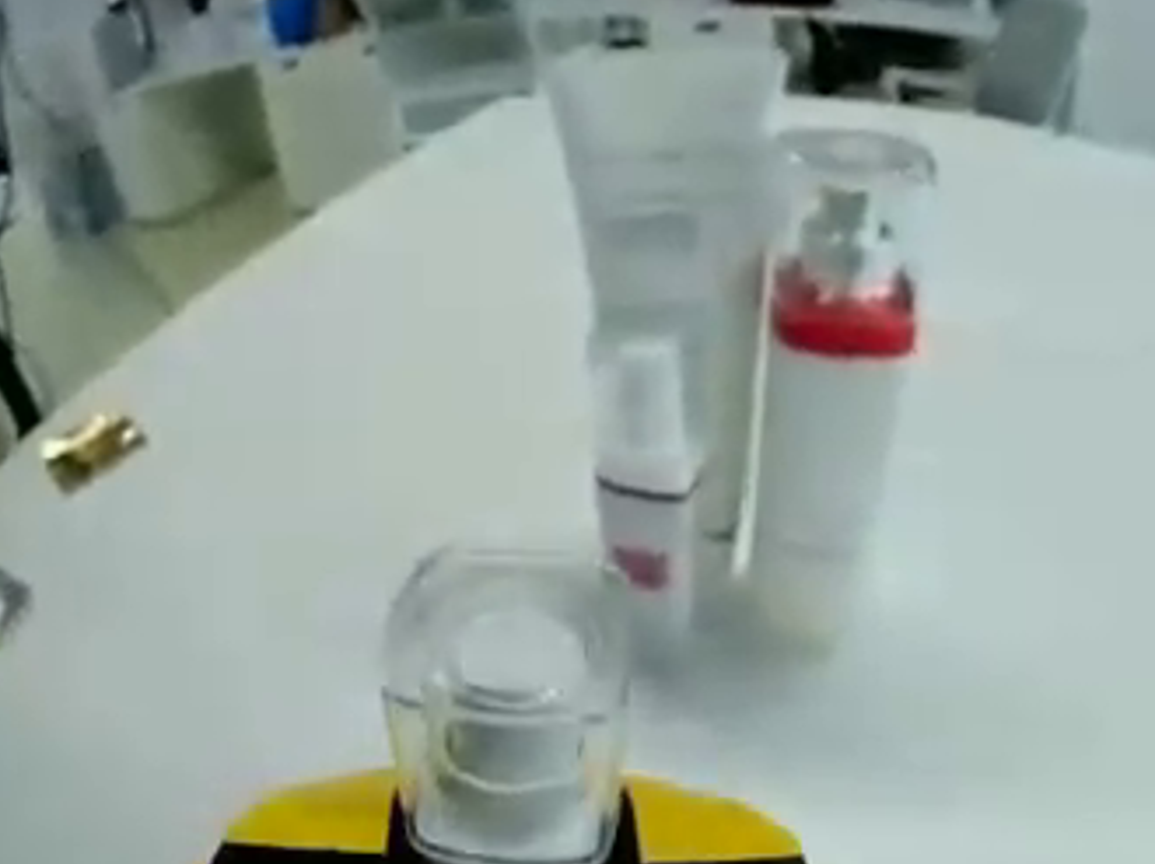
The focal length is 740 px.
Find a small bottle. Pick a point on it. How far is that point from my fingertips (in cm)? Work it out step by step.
Where the fingertips would meet: pixel (574, 745), depth ≈ 12.8 cm
Small bottle: pixel (649, 456), depth ≈ 18.8 cm
Forward = object depth − fingertip depth = 18.8 − 12.8 = 6.0 cm
Right of the fingertips ≈ 2.4 cm
Down from the fingertips ≈ -5.2 cm
Total distance = √(forward² + right² + down²) = √(6.0² + 2.4² + (-5.2)²) = 8.3 cm
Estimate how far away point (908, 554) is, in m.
0.261
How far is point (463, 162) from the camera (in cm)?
74.9
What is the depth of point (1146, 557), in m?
0.228
